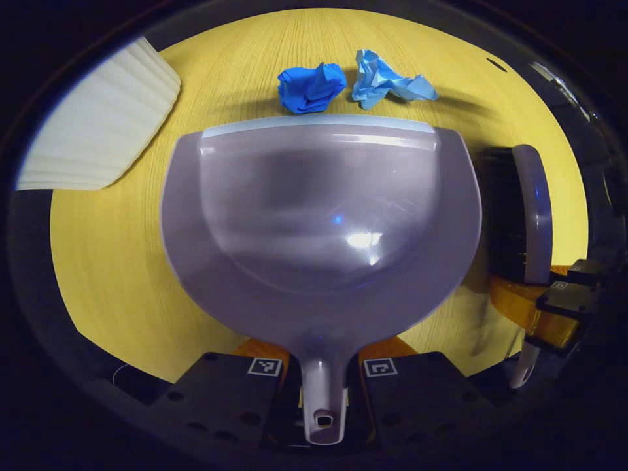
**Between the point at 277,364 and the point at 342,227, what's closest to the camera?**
point at 277,364

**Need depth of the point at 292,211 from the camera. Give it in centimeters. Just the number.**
15.6

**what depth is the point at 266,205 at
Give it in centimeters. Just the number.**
15.7

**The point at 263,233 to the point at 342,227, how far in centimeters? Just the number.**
5.9

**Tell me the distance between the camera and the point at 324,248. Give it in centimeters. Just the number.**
15.5

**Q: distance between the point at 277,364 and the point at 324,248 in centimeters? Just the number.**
9.8

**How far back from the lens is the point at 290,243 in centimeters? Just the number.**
15.6

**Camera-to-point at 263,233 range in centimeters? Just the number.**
15.7

